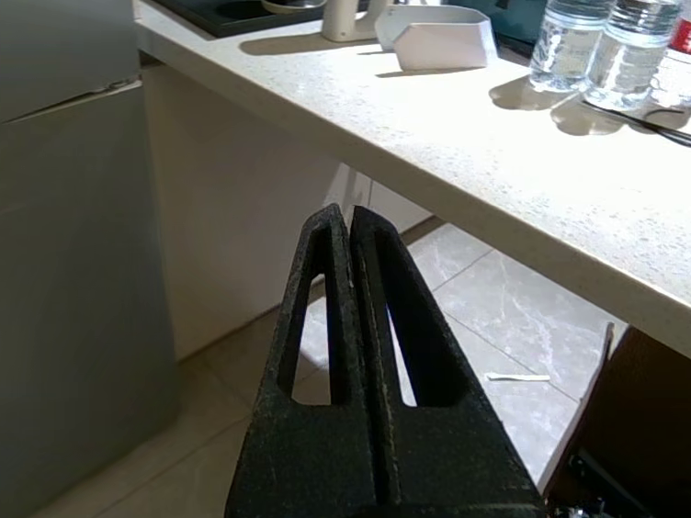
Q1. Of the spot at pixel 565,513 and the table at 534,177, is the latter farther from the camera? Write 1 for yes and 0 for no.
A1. 0

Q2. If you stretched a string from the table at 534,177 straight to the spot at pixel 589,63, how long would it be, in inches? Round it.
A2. 9 inches.

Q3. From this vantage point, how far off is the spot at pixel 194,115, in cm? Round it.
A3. 99 centimeters.

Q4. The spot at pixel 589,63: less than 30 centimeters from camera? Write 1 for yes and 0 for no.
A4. 0

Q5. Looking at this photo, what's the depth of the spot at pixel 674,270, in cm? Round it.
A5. 48 centimeters.

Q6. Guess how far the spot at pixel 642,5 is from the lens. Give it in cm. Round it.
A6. 64 centimeters.

